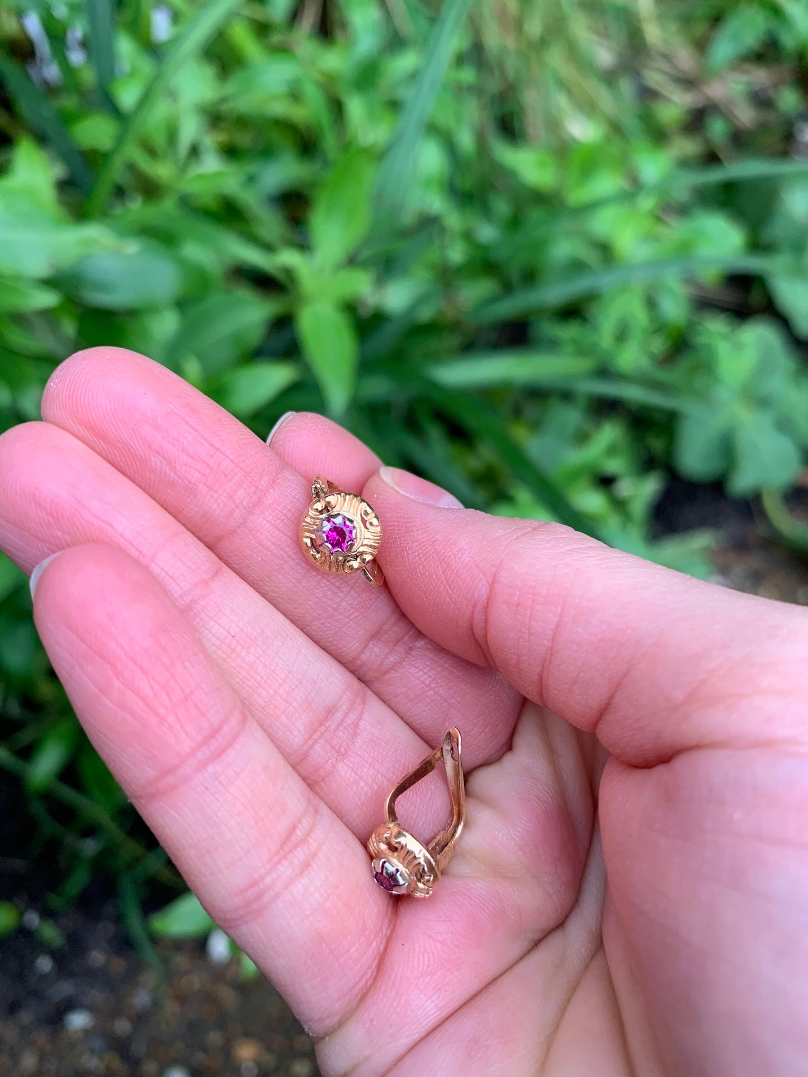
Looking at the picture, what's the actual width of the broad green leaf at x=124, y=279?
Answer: 21 mm.
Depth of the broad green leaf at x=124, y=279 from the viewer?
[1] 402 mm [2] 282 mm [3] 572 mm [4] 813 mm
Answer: [1] 402 mm
